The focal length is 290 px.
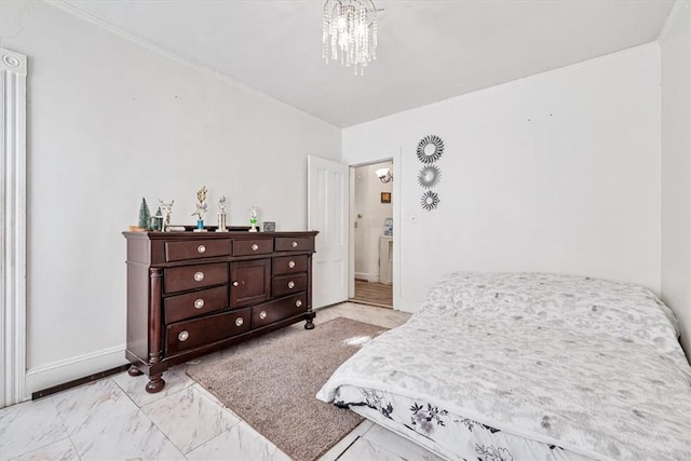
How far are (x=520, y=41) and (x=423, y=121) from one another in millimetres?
1326

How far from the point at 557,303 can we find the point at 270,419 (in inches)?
81.3

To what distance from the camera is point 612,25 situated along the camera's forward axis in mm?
2105

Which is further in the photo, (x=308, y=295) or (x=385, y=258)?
(x=385, y=258)

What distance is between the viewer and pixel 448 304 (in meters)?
2.42

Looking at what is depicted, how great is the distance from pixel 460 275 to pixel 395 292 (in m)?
1.19

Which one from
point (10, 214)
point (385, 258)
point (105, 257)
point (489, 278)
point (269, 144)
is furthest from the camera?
point (385, 258)

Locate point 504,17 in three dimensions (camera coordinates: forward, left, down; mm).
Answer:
(2020, -1123, -1500)

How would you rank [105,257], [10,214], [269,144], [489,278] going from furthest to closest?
[269,144] → [489,278] → [105,257] → [10,214]

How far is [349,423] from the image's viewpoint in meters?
1.52

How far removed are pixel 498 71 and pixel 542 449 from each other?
2990 millimetres

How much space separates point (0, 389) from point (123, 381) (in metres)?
0.58

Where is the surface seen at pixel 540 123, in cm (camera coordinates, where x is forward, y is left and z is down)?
(277, -189, -104)

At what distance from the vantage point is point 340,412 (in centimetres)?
161

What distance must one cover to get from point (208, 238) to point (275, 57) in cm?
166

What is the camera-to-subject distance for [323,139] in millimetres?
3982

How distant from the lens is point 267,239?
2572 millimetres

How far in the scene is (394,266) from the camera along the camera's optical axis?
12.5 feet

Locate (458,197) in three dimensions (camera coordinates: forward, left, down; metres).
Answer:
(3.27, -1.29, -0.38)

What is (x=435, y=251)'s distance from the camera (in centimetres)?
342

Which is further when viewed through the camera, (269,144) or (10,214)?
(269,144)

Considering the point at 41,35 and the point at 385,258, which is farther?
the point at 385,258

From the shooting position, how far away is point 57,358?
1868 millimetres
